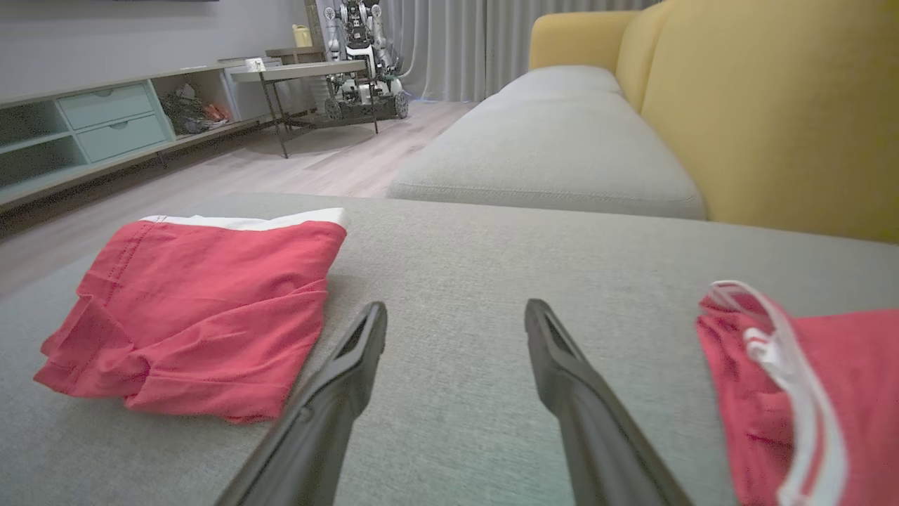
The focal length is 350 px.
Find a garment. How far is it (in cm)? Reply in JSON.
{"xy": [190, 310], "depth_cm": 22.2}
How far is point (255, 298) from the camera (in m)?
0.227
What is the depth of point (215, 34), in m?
2.311
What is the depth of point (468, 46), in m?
3.311
